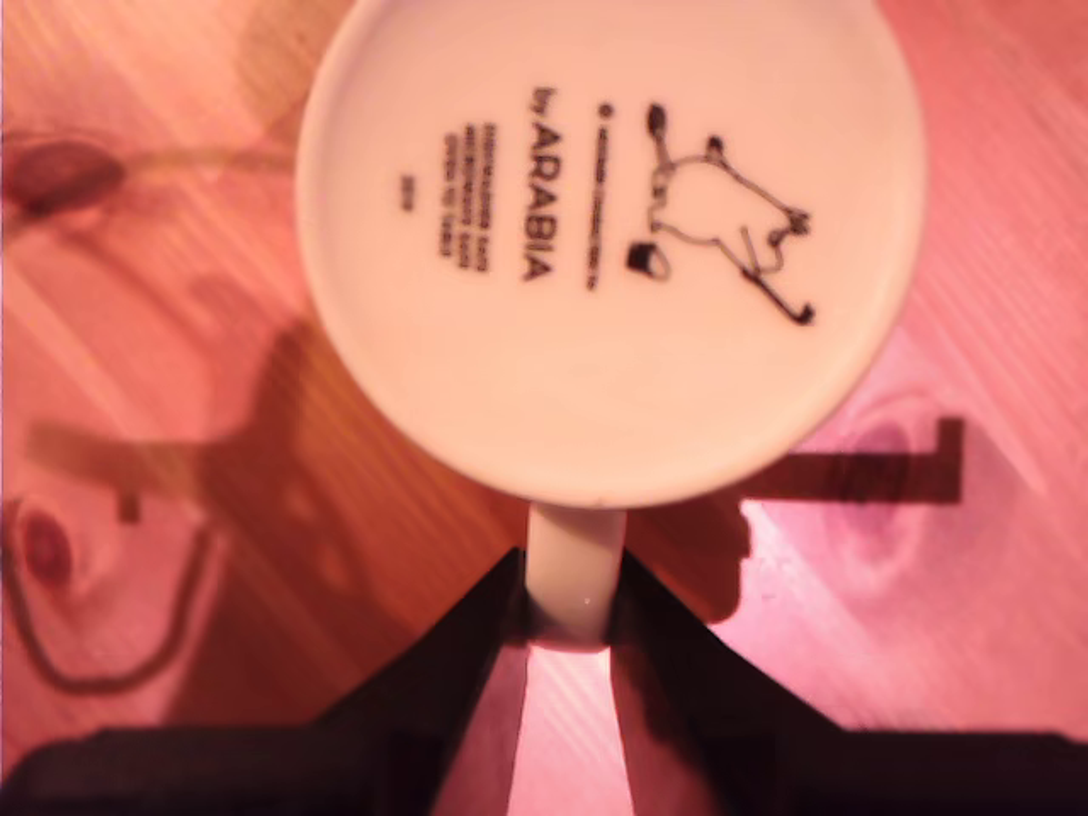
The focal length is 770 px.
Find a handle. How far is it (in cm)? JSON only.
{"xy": [575, 544], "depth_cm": 11.1}
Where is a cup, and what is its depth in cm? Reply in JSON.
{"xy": [609, 230], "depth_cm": 8.8}
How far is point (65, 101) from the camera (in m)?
0.168
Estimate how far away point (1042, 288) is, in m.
0.162
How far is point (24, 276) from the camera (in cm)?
17.2
